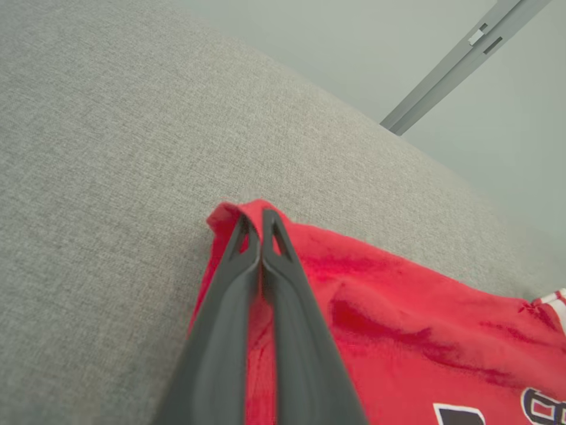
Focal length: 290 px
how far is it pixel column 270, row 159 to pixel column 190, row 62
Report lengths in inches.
That's roughly 4.1 in.
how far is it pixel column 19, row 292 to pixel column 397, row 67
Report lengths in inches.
That's roughly 28.8 in.
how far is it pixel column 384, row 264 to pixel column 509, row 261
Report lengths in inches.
That's roughly 8.2 in.
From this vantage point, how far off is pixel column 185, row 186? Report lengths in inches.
That's 6.1 in.
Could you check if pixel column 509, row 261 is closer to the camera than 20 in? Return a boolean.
True
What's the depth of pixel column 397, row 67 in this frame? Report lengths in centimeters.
I'd estimate 64.7 cm.
